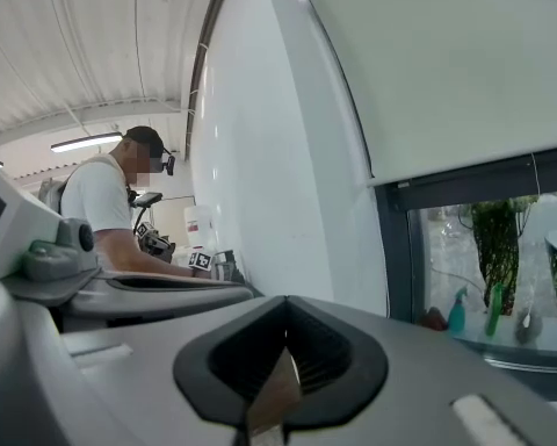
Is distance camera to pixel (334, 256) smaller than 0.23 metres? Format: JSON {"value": false}
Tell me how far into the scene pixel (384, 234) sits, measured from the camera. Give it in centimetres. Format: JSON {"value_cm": 45.7}
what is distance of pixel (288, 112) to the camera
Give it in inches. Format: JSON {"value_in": 14.6}
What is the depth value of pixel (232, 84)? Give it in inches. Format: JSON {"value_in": 26.7}
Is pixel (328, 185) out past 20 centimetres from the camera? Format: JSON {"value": true}
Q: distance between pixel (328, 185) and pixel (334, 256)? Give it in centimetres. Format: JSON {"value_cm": 15.4}
